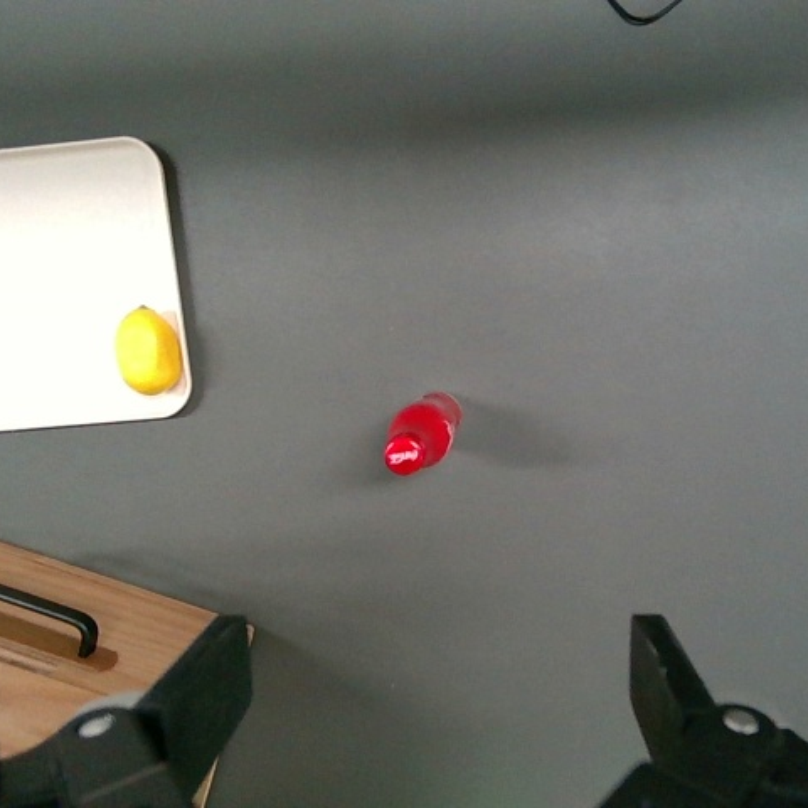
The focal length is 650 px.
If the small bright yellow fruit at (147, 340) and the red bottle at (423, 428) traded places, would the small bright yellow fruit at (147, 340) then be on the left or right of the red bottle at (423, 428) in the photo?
Right
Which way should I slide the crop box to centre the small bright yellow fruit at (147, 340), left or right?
Left
